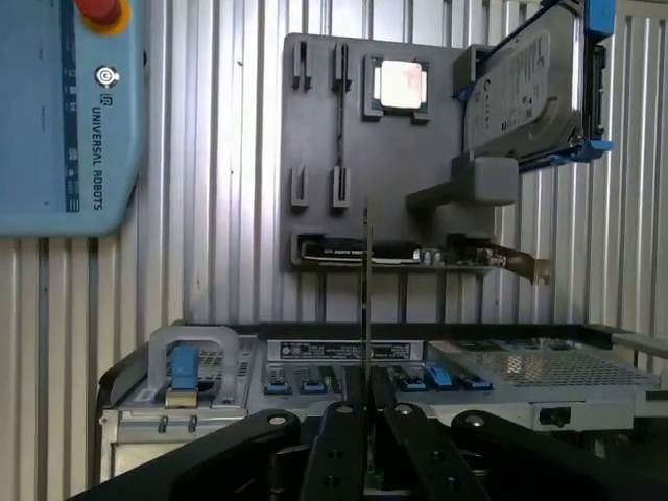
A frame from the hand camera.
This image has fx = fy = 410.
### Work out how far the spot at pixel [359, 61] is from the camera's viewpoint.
37.8 centimeters from the camera.

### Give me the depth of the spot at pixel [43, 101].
Its depth is about 31.6 centimeters.

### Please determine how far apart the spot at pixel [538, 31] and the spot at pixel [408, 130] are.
Just about 13.1 centimeters.

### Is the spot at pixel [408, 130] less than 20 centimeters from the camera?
no

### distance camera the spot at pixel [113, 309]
Roughly 35.7 centimeters.

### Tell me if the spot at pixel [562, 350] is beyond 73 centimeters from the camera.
no

